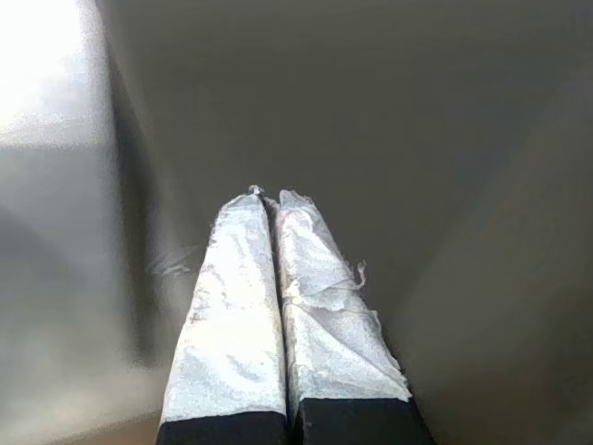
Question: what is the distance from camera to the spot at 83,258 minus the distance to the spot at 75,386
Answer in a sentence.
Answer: Subtracting the depth of the spot at 75,386 from that of the spot at 83,258 gives 13.7 cm.

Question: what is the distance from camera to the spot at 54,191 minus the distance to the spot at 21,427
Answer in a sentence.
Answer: Subtracting the depth of the spot at 21,427 from that of the spot at 54,191 gives 26.3 cm.

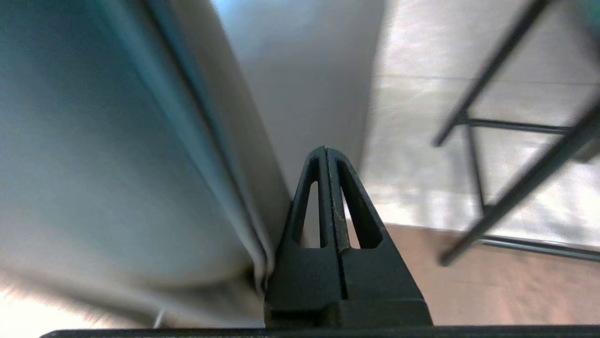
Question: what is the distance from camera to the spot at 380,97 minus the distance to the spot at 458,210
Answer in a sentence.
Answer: Subtracting the depth of the spot at 458,210 from that of the spot at 380,97 gives 26.7 cm.

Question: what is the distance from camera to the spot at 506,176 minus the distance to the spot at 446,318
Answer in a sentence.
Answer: Subtracting the depth of the spot at 446,318 from that of the spot at 506,176 gives 19.3 cm.

